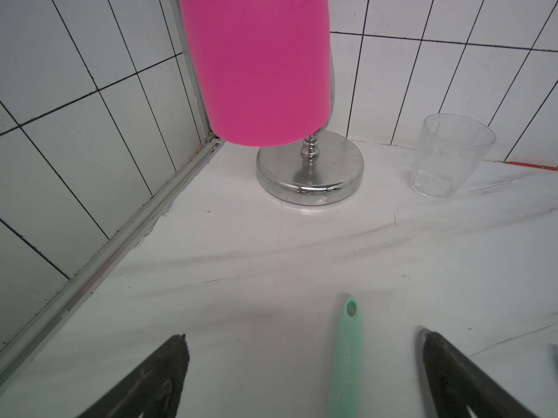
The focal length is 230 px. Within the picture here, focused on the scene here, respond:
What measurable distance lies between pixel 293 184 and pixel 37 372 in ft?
0.801

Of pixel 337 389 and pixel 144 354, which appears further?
pixel 144 354

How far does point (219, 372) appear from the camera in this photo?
0.548 ft

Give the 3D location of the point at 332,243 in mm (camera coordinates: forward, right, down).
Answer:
(236, 56, 33)

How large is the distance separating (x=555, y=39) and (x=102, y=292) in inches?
21.75

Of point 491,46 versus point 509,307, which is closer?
point 509,307

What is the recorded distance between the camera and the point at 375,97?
354 millimetres

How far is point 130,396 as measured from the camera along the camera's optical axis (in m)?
0.070

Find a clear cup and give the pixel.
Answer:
(450,155)

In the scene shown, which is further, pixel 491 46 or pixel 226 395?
pixel 491 46

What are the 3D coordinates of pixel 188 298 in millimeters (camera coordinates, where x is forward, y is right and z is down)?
(205, -74, 71)

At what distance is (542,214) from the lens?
249 millimetres

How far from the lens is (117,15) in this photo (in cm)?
30.2

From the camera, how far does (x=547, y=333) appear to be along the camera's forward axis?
0.546 feet

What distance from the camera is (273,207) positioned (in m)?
0.274

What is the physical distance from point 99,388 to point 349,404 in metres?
0.165

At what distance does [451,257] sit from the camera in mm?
217

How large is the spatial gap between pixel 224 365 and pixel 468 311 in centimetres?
19.9
